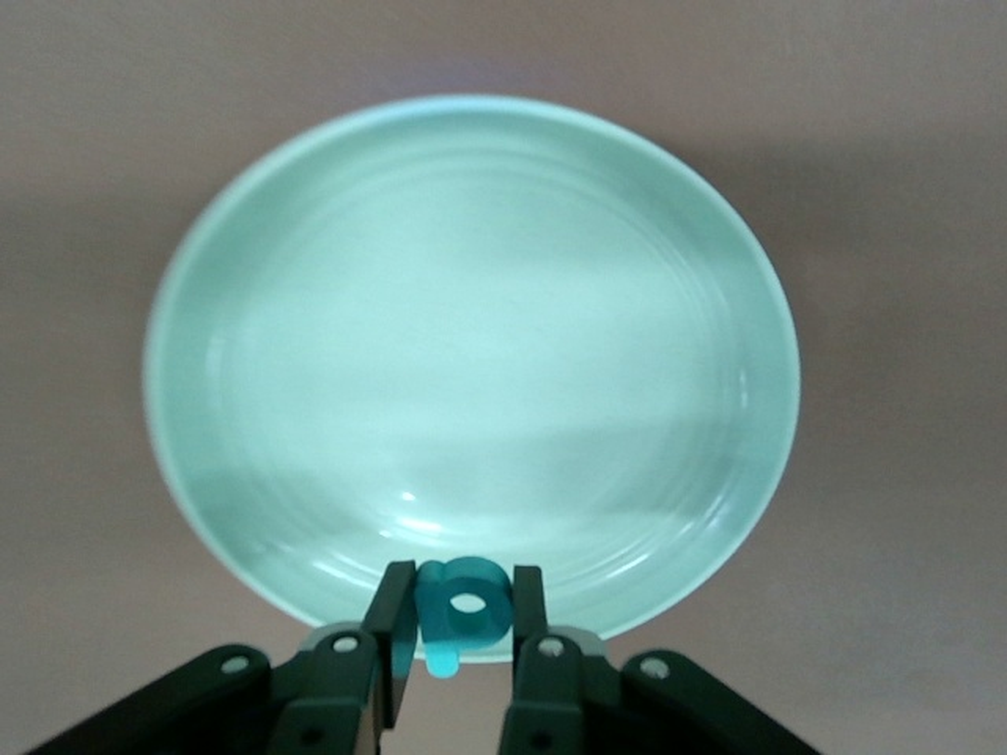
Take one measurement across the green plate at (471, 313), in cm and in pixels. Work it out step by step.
Physical span ≈ 19.1 cm
Opposite edges: (146, 350), (798, 378)
Apparent span = √((798 − 146)² + (378 − 350)²) = 653 px
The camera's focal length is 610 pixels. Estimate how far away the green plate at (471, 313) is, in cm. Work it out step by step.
Depth = focal length × physical span ÷ apparent span = 610 × 19.1 ÷ 653 = 17.8 cm
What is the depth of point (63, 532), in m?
0.236
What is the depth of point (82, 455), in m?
0.220
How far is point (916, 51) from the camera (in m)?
0.166
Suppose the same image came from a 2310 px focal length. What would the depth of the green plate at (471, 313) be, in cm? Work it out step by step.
Depth = focal length × physical span ÷ apparent span = 2310 × 19.1 ÷ 653 = 67.6 cm
